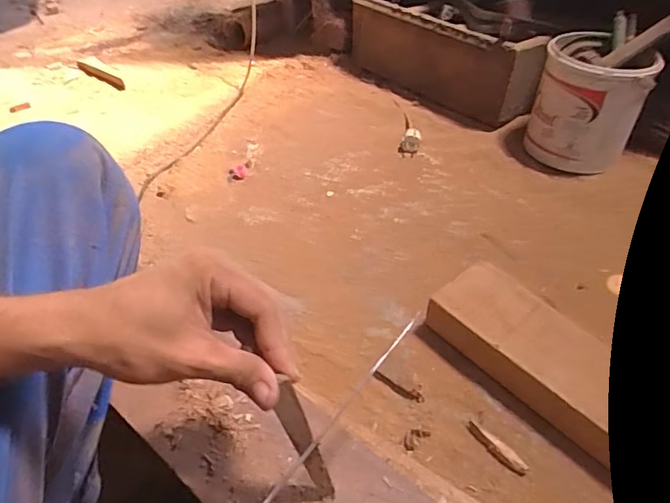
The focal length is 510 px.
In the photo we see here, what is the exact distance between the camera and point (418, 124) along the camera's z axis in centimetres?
110.3

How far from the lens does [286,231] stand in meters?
0.865

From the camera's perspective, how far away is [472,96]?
1078mm

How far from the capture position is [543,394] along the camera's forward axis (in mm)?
578

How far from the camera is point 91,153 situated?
359 mm

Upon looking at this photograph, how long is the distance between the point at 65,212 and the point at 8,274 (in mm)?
51

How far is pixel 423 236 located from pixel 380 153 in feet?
0.803

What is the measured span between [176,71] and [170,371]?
135.0 cm

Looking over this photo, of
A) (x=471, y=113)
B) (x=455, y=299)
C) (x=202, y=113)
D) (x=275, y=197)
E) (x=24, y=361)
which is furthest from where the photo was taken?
(x=202, y=113)

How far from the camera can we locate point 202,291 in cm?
28.0

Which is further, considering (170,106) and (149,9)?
(149,9)

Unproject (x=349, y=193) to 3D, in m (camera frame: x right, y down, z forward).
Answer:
(0.027, -0.107, 0.935)

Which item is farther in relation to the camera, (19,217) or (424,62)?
(424,62)

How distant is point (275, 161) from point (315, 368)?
508 mm

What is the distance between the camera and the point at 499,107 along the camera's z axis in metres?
1.046

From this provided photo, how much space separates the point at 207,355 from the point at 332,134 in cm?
86.2

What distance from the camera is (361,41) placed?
1.281 m

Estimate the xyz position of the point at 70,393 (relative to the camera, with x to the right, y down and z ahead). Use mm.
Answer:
(-189, 101, 366)

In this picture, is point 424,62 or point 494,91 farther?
point 424,62

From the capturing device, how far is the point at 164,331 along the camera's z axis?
27.0cm

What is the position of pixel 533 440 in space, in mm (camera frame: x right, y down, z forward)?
(235, 225, 595)

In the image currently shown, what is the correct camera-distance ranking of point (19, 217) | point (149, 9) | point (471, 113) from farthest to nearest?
point (149, 9)
point (471, 113)
point (19, 217)

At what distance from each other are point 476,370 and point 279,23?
1.285 meters
